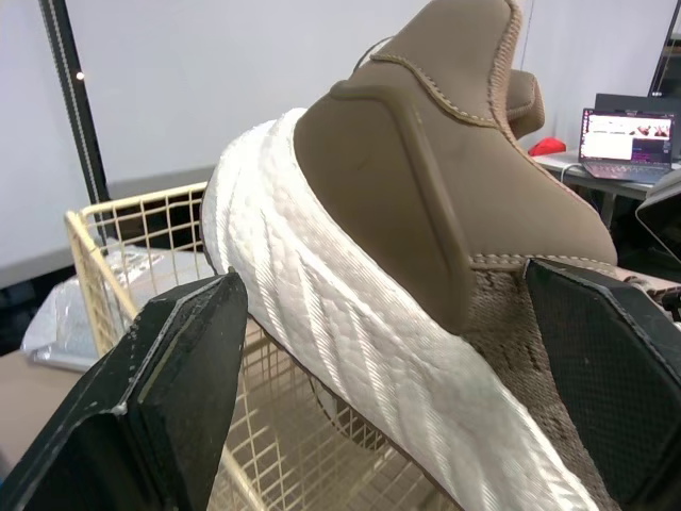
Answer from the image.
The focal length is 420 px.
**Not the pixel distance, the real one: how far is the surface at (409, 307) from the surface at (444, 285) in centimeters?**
approx. 1.0 centimeters

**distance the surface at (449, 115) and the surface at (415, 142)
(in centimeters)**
approx. 1.2 centimeters

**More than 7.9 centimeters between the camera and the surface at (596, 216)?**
yes

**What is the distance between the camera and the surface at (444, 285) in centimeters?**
approx. 9.9 centimeters

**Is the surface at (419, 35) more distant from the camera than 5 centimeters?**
yes

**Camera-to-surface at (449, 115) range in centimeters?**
approx. 10.4 centimeters

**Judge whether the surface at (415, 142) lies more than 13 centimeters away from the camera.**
no

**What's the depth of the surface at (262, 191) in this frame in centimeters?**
approx. 12.1 centimeters

